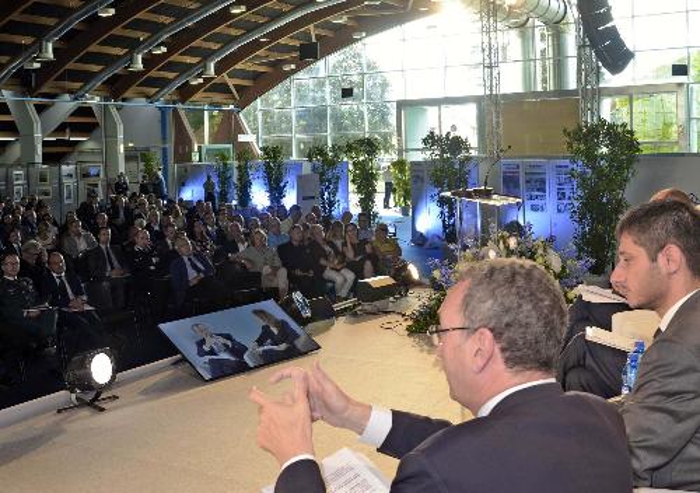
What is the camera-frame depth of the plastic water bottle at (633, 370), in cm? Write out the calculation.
Opposite edges: (640, 340), (622, 394)
Physical size parallel to the image plane ≈ 18.9 cm
Size in the image = √((640 - 622)² + (394 - 340)²) = 57 px
Focal length ≈ 920 px
Distance from the camera = focal length × physical size / size in the image = 920 × 18.9 / 57 = 305.1 cm
